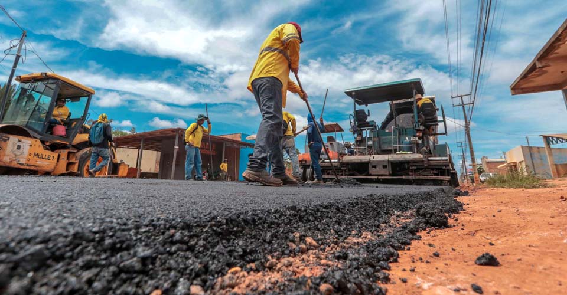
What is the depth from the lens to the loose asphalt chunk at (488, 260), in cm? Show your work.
Edge pixels: (474, 261), (499, 262)
True size parallel to the image plane: about 9.7 cm
Size in pixels = sqrt((499 - 474)^2 + (262 - 261)^2) = 25 px
Focal length: about 260 px
Distance = focal length * true size / size in pixels = 260 * 9.7 / 25 = 100.9 cm
